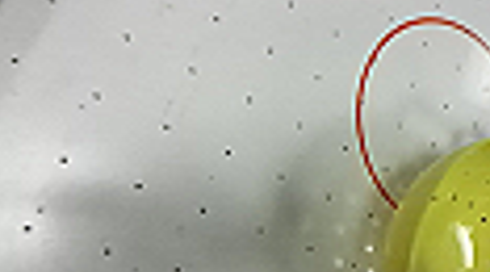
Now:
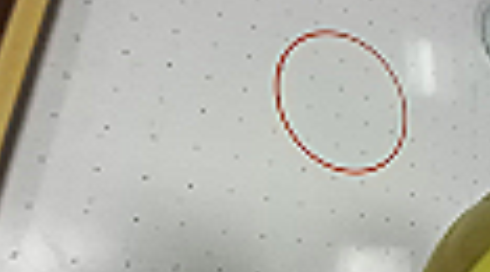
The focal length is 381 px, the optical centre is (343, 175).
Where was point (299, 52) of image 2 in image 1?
[403, 41]
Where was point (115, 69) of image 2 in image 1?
[132, 7]
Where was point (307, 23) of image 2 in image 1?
[427, 3]
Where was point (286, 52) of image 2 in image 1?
[387, 38]
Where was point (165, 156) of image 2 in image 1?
[177, 161]
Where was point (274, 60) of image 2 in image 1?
[369, 47]
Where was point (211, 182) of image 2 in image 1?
[236, 211]
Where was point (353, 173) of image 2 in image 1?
hidden
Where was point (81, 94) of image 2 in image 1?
[69, 36]
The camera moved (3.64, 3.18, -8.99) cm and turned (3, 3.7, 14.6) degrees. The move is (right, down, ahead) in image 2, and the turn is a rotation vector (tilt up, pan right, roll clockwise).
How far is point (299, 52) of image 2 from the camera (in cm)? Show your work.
Same point in image 1: (403, 41)
Lens distortion: small
Without the rotation = (403, 41) rotated by (-3, -3.7, -14.6) degrees = (345, 56)
Disparity in x = 345 − 299 = 46 px
Pixels from centre = 345 − 343 = 2 px
Depth = (focal length × move right − pixels from centre × move ahead) ÷ disparity = (381 × 3.64 − 2 × (-8.99)) ÷ 46 = (1386.84 − (-17.98)) ÷ 46 = 1404.82 ÷ 46 = 30.5 cm
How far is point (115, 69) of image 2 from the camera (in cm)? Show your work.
Same point in image 1: (132, 7)
Lens distortion: small
Without the rotation = (132, 7) rotated by (-3, -3.7, -14.6) degrees = (69, 86)
Disparity in x = 69 − 115 = -46 px
Pixels from centre = 69 − 343 = -274 px
Depth = (focal length × move right − pixels from centre × move ahead) ÷ disparity = (381 × 3.64 − (-274) × (-8.99)) ÷ (-46) = (1386.84 − 2463.26) ÷ (-46) = -1076.42 ÷ (-46) = 23.4 cm
